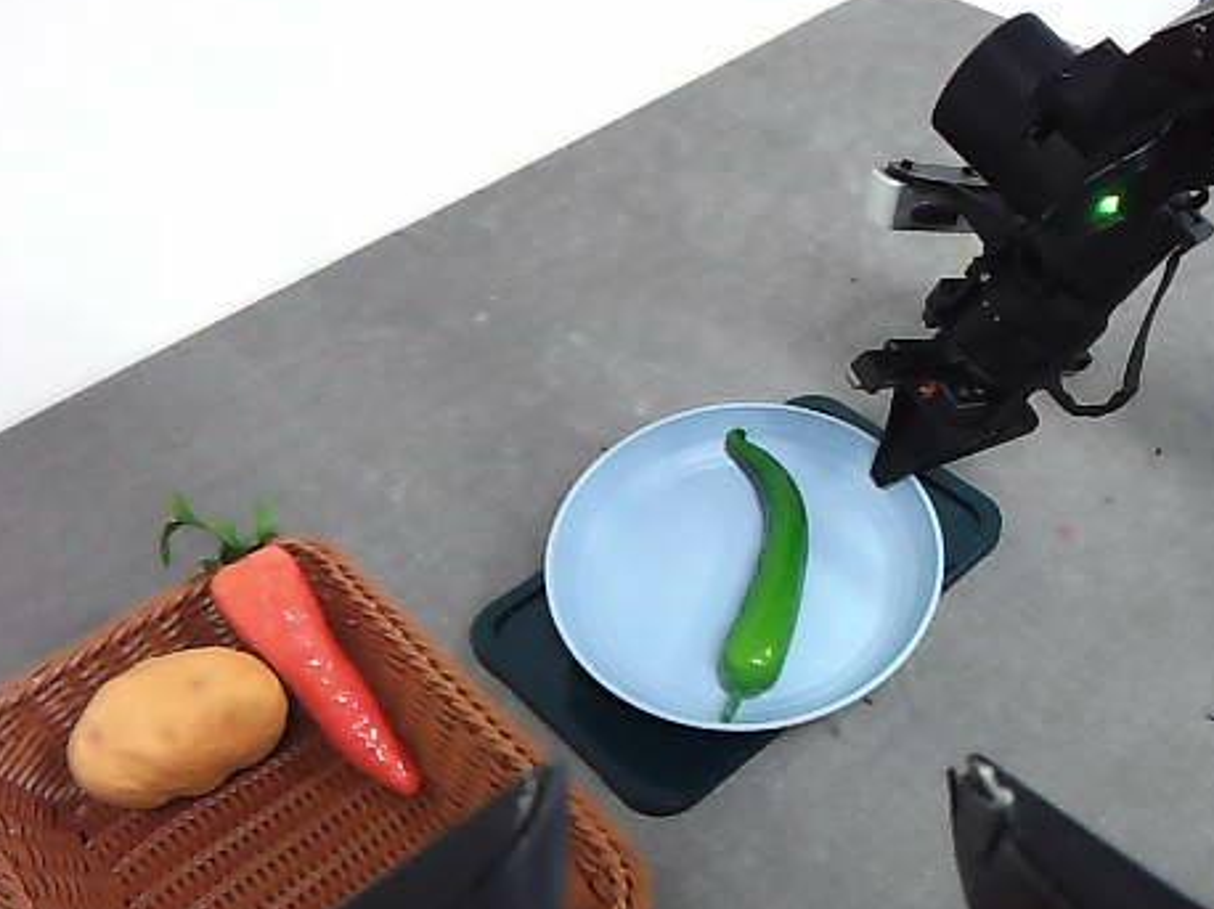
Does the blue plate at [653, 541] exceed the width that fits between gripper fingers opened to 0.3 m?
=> no
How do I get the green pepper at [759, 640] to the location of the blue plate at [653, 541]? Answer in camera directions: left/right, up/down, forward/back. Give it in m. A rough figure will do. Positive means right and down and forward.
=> -0.06, -0.05, 0.07
